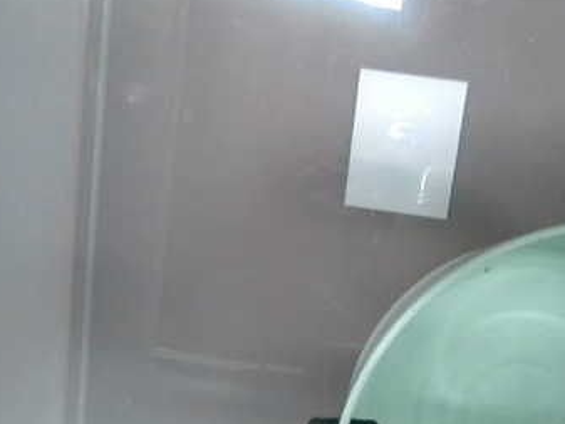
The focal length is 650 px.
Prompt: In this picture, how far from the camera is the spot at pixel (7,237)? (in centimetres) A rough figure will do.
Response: Roughly 21 centimetres.

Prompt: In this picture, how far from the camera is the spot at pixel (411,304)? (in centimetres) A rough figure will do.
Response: Roughly 14 centimetres.

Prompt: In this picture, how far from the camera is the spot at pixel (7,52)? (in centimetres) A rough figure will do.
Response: Roughly 19 centimetres.

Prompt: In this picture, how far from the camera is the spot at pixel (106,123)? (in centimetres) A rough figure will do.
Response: Roughly 23 centimetres.

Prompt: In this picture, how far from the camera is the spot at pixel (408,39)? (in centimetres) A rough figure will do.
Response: Roughly 20 centimetres.

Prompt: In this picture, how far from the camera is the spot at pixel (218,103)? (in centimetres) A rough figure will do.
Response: Roughly 22 centimetres.

